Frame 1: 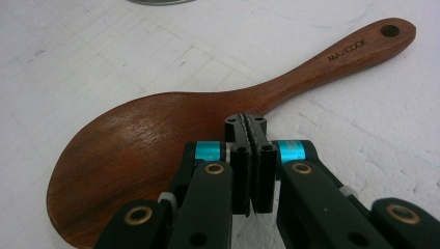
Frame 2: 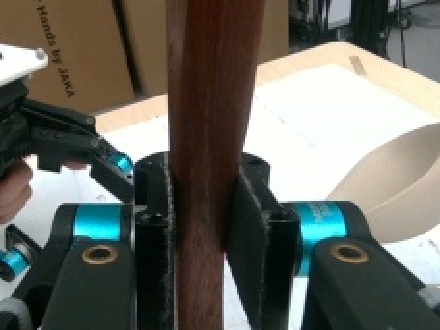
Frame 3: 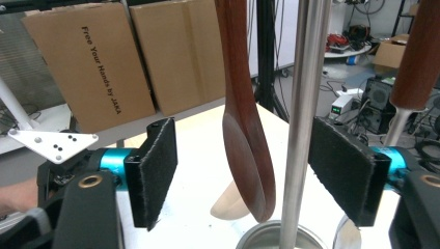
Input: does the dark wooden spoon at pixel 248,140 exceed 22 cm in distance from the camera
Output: No.
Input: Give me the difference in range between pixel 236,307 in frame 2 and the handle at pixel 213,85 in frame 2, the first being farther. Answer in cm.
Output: 23.3 cm.
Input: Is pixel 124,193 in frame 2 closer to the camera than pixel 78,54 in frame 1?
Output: No.
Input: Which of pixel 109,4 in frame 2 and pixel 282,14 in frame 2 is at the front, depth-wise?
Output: Pixel 109,4 in frame 2.
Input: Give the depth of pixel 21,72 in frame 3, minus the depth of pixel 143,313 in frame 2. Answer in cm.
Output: 205.8 cm.
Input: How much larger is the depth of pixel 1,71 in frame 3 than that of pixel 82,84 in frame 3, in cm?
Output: 35.3 cm.
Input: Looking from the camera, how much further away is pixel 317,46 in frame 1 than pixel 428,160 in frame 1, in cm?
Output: 4.1 cm.
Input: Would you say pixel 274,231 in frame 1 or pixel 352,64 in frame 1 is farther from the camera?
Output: Pixel 352,64 in frame 1.
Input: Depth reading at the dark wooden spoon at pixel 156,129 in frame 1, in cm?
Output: 11.9 cm.
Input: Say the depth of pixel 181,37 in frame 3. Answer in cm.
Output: 179.8 cm.
